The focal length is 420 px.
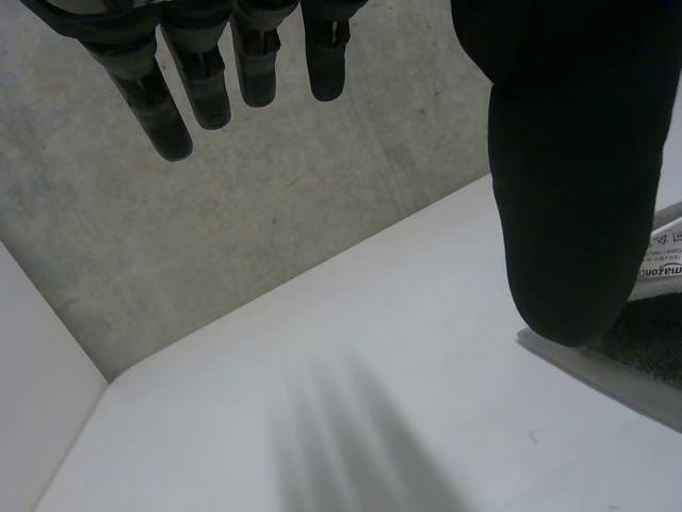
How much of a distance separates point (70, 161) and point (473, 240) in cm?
57.5

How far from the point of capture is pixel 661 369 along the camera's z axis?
0.747ft

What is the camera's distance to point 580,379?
25.5 cm

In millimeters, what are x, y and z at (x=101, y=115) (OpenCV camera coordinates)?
(-346, -207, 597)

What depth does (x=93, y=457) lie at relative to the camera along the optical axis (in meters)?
0.457

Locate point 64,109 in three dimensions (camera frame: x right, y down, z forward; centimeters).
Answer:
(-39.1, -21.2, 58.4)

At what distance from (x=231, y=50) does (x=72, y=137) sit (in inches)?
10.25

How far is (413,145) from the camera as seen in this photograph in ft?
2.355

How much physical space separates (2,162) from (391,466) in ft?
2.147

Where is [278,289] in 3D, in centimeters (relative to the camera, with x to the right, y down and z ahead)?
(-10.5, 5.0, 69.4)

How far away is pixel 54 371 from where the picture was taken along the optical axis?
55.4cm

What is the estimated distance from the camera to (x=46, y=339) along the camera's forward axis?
1.884 feet

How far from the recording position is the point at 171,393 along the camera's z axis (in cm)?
51.9

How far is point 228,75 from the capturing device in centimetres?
62.3

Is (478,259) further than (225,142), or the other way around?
(225,142)

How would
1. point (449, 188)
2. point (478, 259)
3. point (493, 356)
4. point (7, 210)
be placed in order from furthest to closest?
point (449, 188) > point (7, 210) > point (478, 259) > point (493, 356)

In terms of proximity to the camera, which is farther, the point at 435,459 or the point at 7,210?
the point at 7,210

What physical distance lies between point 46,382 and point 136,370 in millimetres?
136

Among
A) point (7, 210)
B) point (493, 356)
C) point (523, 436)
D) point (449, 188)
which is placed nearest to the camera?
point (523, 436)

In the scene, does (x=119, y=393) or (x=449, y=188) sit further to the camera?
(x=449, y=188)

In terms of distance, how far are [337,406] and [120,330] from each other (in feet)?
1.554

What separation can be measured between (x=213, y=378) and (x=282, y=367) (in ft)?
0.356

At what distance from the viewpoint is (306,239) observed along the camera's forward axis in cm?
70.6
